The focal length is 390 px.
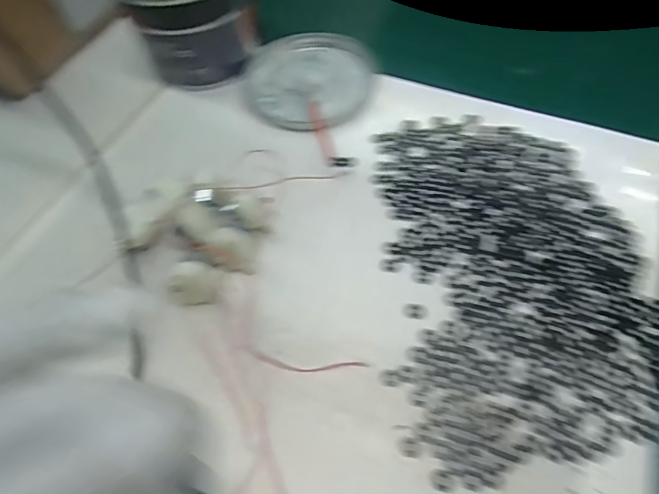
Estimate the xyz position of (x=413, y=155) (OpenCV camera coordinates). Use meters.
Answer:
(0.075, -0.081, 0.346)

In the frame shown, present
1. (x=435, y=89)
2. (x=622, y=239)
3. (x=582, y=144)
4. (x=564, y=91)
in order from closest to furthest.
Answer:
(x=622, y=239)
(x=582, y=144)
(x=435, y=89)
(x=564, y=91)

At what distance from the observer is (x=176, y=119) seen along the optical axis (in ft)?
1.26

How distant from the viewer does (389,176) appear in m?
0.34

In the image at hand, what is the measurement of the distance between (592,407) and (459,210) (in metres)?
0.16

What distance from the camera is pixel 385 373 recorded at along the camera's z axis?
25.5cm

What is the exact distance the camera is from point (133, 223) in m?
0.29

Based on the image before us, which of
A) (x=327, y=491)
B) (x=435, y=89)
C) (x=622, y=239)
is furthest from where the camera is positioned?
(x=435, y=89)

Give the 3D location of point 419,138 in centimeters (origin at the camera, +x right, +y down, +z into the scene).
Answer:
(8.2, -9.9, 35.5)

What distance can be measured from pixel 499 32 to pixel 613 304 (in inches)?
34.43

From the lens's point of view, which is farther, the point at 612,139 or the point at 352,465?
the point at 612,139

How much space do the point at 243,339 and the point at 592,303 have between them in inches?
9.57

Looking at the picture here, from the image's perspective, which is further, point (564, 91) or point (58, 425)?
point (564, 91)

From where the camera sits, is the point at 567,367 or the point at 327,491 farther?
the point at 567,367

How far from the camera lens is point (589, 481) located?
0.22 m

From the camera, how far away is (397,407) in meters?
0.24

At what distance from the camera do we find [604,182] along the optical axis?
31.6 centimetres

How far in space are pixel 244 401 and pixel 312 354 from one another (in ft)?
0.17

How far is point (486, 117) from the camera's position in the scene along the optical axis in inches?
14.12

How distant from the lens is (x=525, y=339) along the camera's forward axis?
260mm

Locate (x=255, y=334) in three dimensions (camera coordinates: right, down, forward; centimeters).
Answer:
(-5.1, 6.0, 26.9)

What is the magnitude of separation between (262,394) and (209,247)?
0.364ft

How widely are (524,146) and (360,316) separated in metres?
0.21
